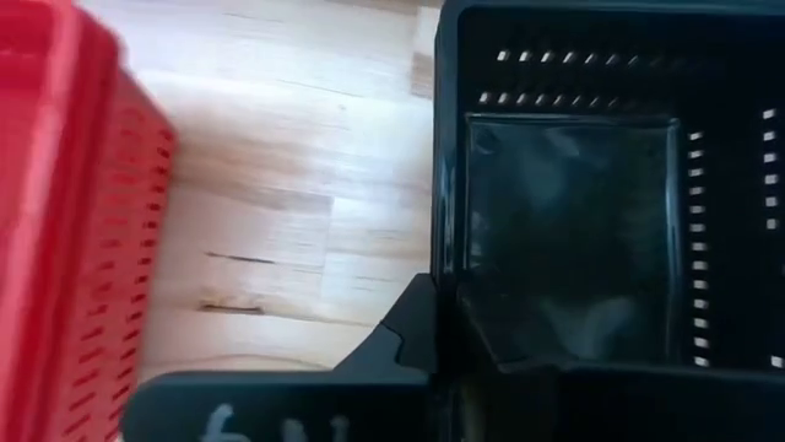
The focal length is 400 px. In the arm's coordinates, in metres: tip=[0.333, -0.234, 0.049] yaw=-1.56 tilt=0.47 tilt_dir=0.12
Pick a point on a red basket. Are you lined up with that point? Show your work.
Red basket: at (86, 130)
Spot straight below the gripper: (432, 285)
Offset right in the picture ≈ -0.093 m
Offset up in the picture ≈ 0.042 m
Picture right, in the arm's axes = (cos(yaw), sin(yaw)) = (cos(-1.56), sin(-1.56)) = (0.011, -1.000)
Picture up, in the arm's axes = (-sin(yaw), cos(yaw)) = (1.000, 0.011)
Move = offset right × picture right + offset up × picture up = -0.093 × (0.011, -1.000) + 0.042 × (1.000, 0.011) = (0.041, 0.093) m
Goal = tip + move = (0.333, -0.234) + (0.041, 0.093) = (0.374, -0.141) m
Distance to move = √(0.041² + 0.093²) = 0.102 m
Lined up (within 0.02 m)? 0.102 ≥ 0.02, so no
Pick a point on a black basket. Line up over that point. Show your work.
Black basket: at (608, 257)
Spot straight below the gripper: (432, 285)
Offset right in the picture ≈ 0.071 m
Offset up in the picture ≈ 0.012 m
Picture right, in the arm's axes = (cos(yaw), sin(yaw)) = (cos(-1.56), sin(-1.56)) = (0.011, -1.000)
Picture up, in the arm's axes = (-sin(yaw), cos(yaw)) = (1.000, 0.011)
Move = offset right × picture right + offset up × picture up = 0.071 × (0.011, -1.000) + 0.012 × (1.000, 0.011) = (0.013, -0.071) m
Goal = tip + move = (0.333, -0.234) + (0.013, -0.071) = (0.346, -0.305) m
Distance to move = √(0.013² + (-0.071)²) = 0.072 m
Lined up already (within 0.02 m)? 0.072 ≥ 0.02, so no
